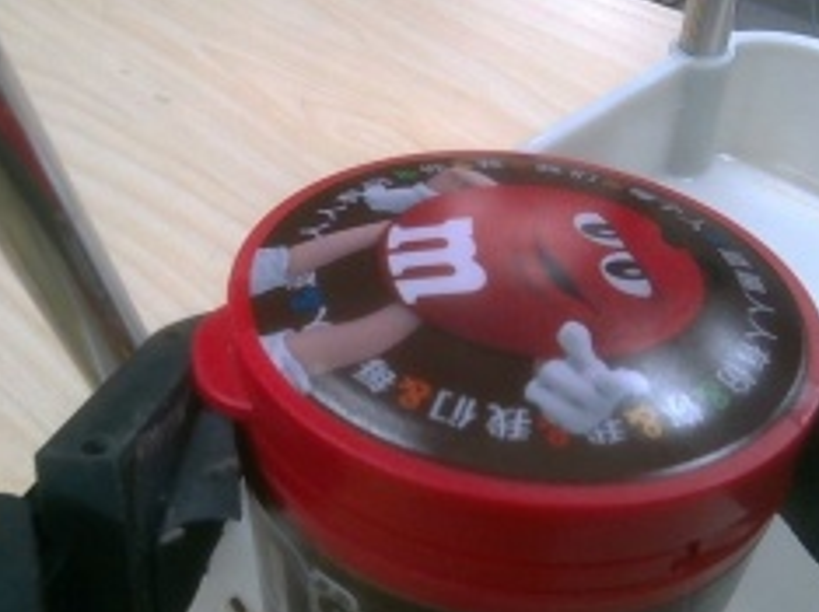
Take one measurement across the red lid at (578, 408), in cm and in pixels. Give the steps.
True span ≈ 5.7 cm
Endpoints: (232, 273), (783, 488)
Span in the image = √((783 − 232)² + (488 − 273)²) = 591 px
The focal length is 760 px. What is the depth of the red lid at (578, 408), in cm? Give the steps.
Depth = focal length × true span ÷ span in the image = 760 × 5.7 ÷ 591 = 7.3 cm
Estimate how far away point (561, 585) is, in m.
0.063
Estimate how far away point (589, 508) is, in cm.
5.9
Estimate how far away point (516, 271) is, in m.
0.079
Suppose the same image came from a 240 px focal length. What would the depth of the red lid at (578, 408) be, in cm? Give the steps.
Depth = focal length × true span ÷ span in the image = 240 × 5.7 ÷ 591 = 2.3 cm
